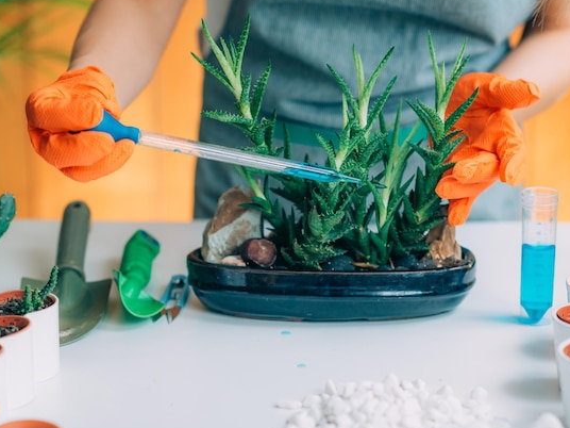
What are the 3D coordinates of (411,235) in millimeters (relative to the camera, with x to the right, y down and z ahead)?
(146, 25, 913)

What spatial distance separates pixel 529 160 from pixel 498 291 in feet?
6.08

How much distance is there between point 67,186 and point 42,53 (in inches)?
38.2

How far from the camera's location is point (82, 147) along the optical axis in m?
0.82

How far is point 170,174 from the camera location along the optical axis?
3045mm

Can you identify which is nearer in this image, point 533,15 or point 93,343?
point 93,343

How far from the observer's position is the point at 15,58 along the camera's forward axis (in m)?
2.25

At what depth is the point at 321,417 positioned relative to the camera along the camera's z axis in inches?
26.9

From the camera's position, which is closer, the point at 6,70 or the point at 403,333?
the point at 403,333

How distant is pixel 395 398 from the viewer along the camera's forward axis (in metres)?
0.70

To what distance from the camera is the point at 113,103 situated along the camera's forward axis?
0.87 m

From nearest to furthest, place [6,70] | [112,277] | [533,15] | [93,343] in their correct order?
[93,343] < [112,277] < [533,15] < [6,70]

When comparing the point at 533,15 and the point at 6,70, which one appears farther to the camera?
the point at 6,70

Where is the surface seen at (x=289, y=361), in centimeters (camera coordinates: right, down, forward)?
(0, 15, 81)

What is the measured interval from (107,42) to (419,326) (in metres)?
0.62

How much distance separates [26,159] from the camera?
9.16ft

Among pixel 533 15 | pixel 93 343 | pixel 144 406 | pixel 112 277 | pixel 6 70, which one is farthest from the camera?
pixel 6 70

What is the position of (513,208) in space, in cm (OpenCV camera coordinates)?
(42, -1, 144)

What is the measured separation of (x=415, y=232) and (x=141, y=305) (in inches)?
13.1

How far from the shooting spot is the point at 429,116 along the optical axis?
877mm

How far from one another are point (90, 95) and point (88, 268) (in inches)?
13.4

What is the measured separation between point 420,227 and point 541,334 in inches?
7.0

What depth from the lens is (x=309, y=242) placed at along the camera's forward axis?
0.89 m
